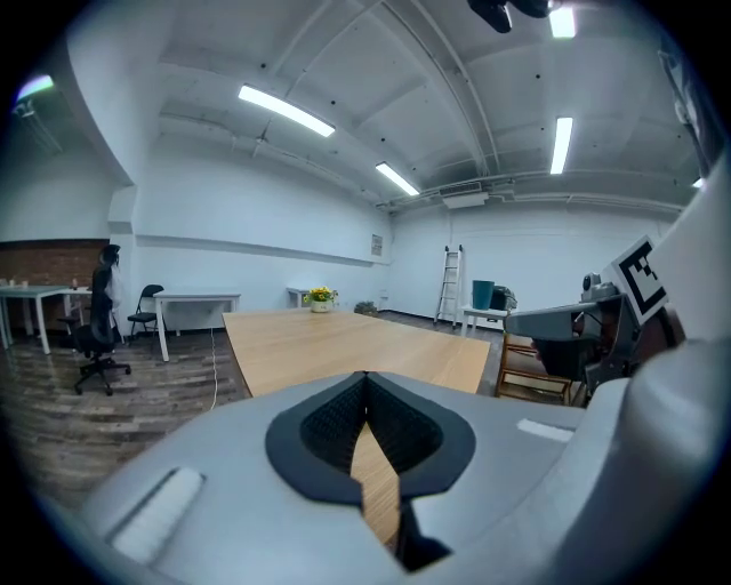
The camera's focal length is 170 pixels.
Input: Where in the image do you see any tabletop, and how far from the camera (in m)?
Output: 343,349, 0.57 meters
